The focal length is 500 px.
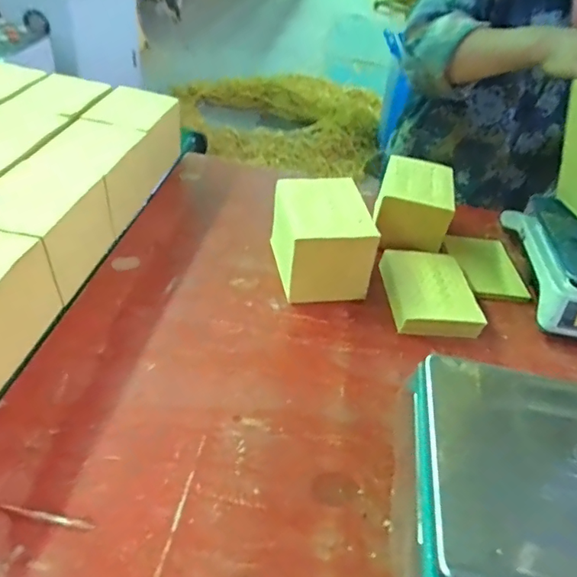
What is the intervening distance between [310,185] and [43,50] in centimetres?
157.2

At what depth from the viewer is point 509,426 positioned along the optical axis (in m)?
0.474

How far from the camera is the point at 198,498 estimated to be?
1.609ft

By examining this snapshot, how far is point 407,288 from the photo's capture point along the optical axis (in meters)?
0.730

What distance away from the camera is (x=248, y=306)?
700mm

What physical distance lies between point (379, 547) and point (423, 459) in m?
0.099

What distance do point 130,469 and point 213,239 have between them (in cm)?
41.4

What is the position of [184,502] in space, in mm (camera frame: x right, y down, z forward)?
(-101, 208, 485)

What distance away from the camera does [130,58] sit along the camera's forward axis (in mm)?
2414

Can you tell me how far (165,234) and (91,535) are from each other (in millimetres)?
468

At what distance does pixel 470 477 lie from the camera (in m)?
0.429

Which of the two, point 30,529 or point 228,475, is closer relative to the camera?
point 30,529

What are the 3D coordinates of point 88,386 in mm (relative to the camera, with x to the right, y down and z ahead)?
(-232, 113, 577)

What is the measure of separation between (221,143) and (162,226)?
2043 millimetres

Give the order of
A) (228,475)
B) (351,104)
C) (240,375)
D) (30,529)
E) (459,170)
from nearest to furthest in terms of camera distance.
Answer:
(30,529)
(228,475)
(240,375)
(459,170)
(351,104)

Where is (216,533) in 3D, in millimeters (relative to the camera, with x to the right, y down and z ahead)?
(-68, 229, 468)

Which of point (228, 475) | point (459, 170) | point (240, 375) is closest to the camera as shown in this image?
point (228, 475)

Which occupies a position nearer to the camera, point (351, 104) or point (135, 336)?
point (135, 336)

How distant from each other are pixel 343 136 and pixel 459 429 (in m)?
2.366

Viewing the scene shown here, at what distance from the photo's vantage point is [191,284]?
731 millimetres

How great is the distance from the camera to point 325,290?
71.0 centimetres

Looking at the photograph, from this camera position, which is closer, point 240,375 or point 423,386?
point 423,386

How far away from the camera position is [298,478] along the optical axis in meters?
0.523
